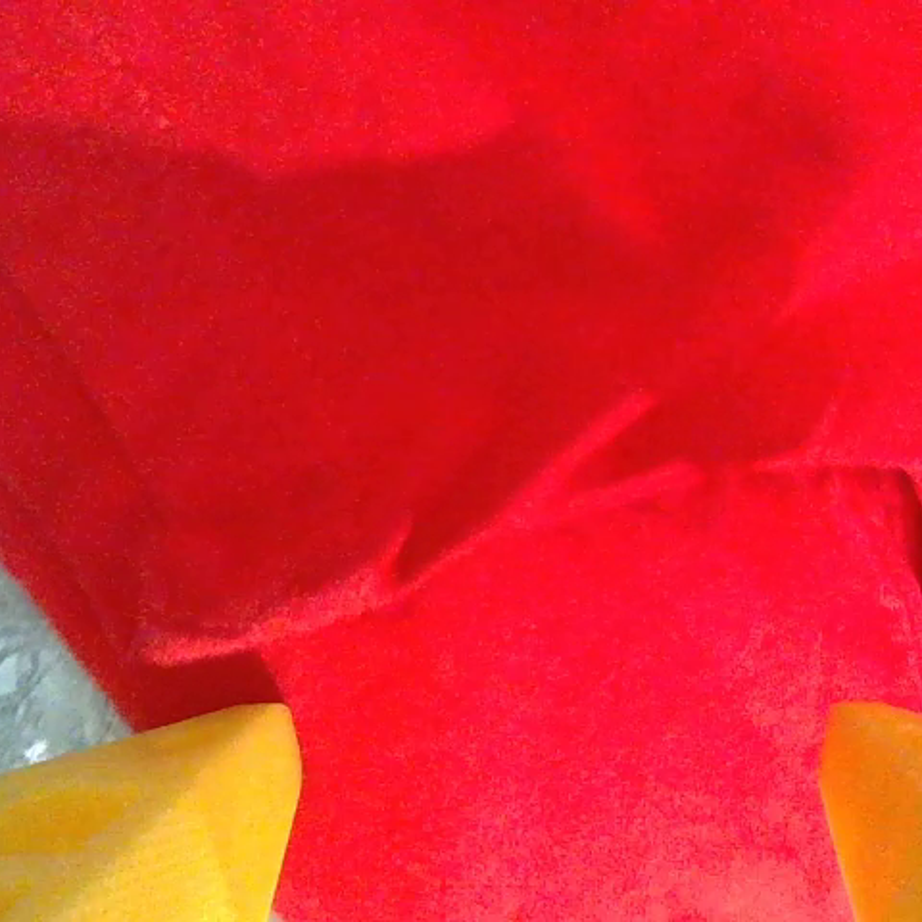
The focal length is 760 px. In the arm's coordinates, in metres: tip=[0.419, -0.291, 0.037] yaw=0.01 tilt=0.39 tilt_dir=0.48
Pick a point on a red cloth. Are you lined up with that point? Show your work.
Red cloth: at (565, 394)
Spot straight below the gripper: (520, 682)
Error right in the picture ≈ 0.005 m
Error up in the picture ≈ 0.041 m
Picture right, in the arm's axes = (cos(yaw), sin(yaw)) = (cos(0.01), sin(0.01)) = (1.000, 0.010)
Picture up, in the arm's axes = (-sin(yaw), cos(yaw)) = (-0.010, 1.000)
Move = error right · picture right + error up · picture up = 0.005 · (1.000, 0.010) + 0.041 · (-0.010, 1.000) = (0.005, 0.041) m
New position = tip + move = (0.419, -0.291) + (0.005, 0.041) = (0.424, -0.250) m
Length of the move = √(0.005² + 0.041²) = 0.041 m
Lined up (within 0.02 m)? 0.041 ≥ 0.02, so no
